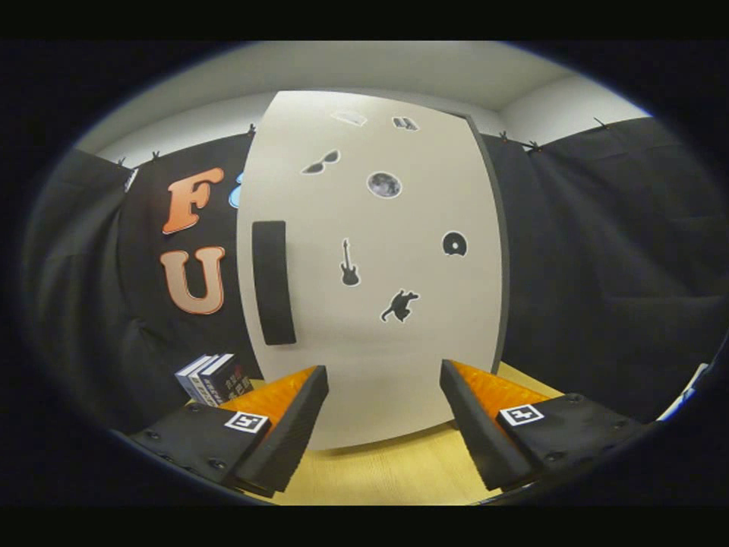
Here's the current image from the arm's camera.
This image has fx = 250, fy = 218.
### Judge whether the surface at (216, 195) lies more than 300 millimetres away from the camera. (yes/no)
yes

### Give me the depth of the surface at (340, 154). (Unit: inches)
10.5 inches

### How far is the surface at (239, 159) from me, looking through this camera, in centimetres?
77.9 centimetres

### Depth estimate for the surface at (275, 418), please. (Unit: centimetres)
8.1 centimetres

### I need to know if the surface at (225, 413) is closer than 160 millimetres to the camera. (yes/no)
yes

